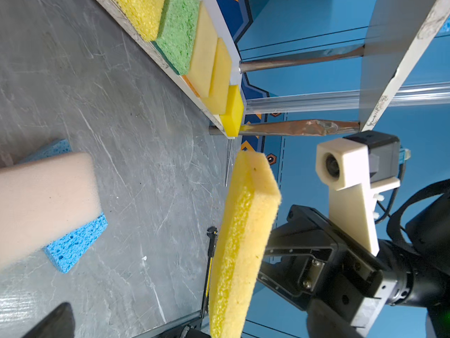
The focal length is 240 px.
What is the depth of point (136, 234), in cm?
39.4
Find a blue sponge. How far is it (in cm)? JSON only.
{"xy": [65, 250], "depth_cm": 26.6}
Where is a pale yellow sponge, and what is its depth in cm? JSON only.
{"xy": [253, 199], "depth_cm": 12.0}
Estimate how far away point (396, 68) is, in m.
0.272
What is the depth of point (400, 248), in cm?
21.8
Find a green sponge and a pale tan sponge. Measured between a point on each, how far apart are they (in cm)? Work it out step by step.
Green sponge: pixel (175, 32), depth ≈ 30.5 cm
Pale tan sponge: pixel (21, 205), depth ≈ 19.8 cm
Difference across the image ≈ 23.3 cm
Depth difference = 30.5 − 19.8 = 10.7 cm
Total distance = √(difference across the image² + depth difference²) = √(23.3² + 10.7²) = 25.6 cm
